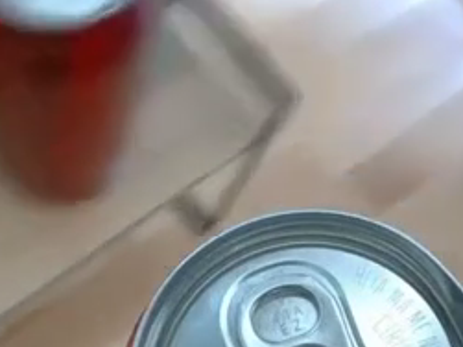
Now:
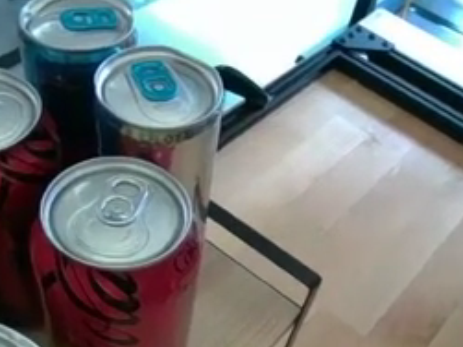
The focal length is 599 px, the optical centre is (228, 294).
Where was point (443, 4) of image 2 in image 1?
out of view
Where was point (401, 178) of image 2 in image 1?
[424, 17]
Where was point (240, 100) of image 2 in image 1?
out of view
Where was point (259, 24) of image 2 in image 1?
out of view
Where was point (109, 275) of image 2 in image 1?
[23, 27]
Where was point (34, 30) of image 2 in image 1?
out of view
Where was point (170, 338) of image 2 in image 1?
[98, 123]
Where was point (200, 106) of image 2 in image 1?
out of view
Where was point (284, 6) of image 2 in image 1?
out of view
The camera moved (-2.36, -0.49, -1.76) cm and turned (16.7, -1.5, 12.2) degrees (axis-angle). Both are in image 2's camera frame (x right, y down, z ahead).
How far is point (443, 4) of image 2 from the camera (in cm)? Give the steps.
Same point in image 1: out of view, so can't triangulate
Depth ≈ 264.2 cm
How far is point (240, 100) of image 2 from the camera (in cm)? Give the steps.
Same point in image 1: out of view, so can't triangulate
Depth ≈ 67.6 cm
